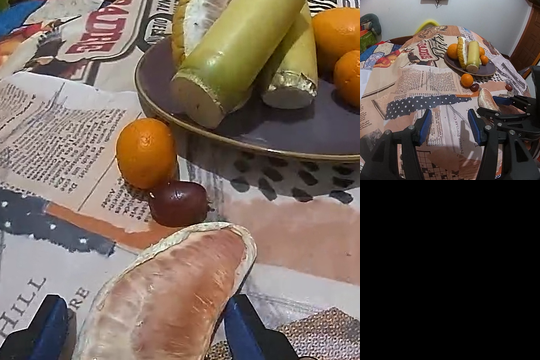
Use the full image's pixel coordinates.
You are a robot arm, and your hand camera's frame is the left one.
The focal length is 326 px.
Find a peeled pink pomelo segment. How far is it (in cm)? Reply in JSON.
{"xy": [153, 348], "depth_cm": 9.9}
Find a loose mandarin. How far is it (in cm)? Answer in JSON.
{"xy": [145, 151], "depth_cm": 14.3}
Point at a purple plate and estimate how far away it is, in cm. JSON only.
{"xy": [337, 128], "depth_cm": 15.6}
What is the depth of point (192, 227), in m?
0.132
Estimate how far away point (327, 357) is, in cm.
9.8
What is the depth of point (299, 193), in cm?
14.6
